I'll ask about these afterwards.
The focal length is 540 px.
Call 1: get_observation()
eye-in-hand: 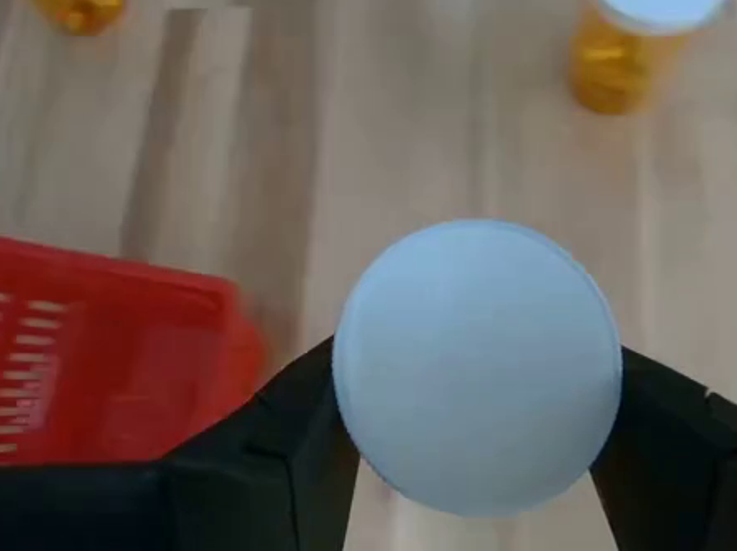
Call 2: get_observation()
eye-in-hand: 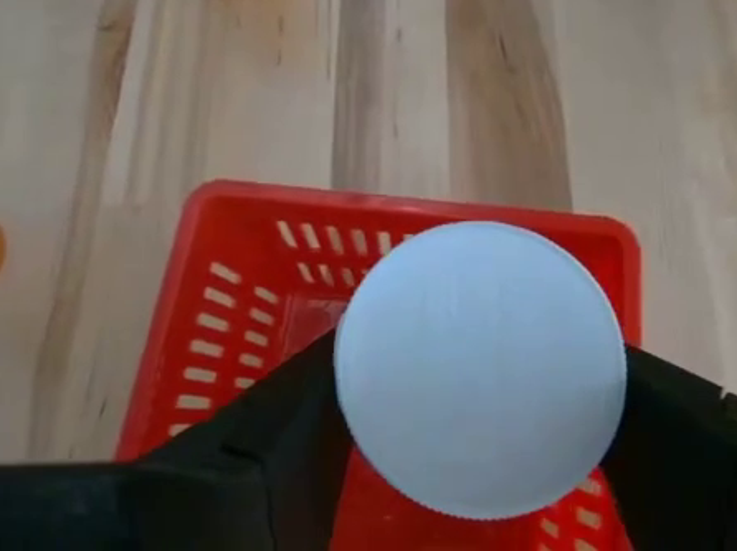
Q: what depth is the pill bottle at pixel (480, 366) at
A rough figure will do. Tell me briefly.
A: Roughly 81 mm.
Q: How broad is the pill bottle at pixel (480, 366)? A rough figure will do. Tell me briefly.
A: About 45 mm.
